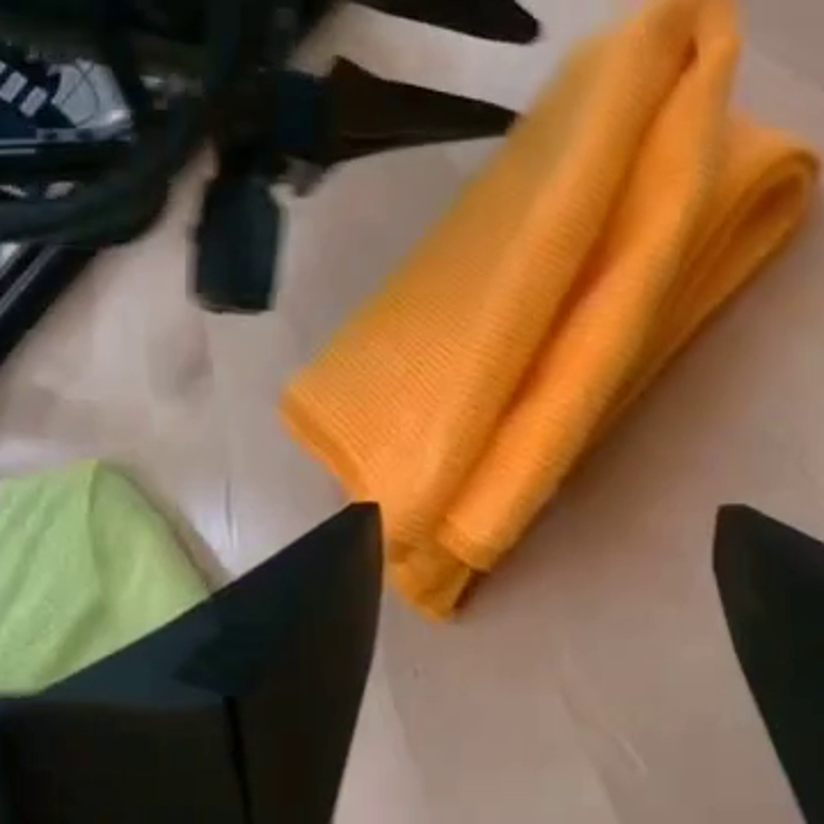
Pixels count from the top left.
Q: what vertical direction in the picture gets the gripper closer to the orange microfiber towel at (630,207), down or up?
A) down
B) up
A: B) up
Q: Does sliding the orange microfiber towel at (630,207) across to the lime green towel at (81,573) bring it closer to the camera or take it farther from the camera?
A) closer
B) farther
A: B) farther
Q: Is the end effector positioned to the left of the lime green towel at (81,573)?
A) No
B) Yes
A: A) No
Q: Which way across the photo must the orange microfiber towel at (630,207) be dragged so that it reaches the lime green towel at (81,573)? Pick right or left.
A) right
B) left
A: B) left
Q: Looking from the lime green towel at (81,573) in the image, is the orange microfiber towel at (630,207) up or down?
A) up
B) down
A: A) up
